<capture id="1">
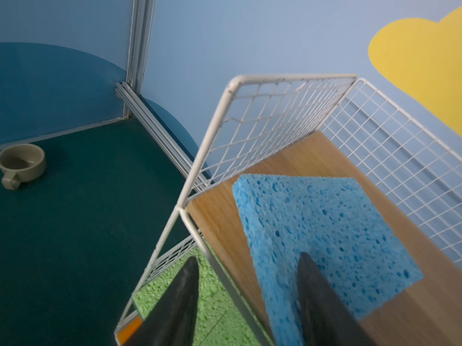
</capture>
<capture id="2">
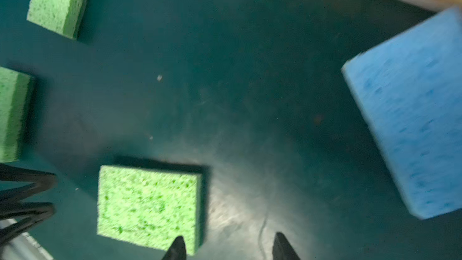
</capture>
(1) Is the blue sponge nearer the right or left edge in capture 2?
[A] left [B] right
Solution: B
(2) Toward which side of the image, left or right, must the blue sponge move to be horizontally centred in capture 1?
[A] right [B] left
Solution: B
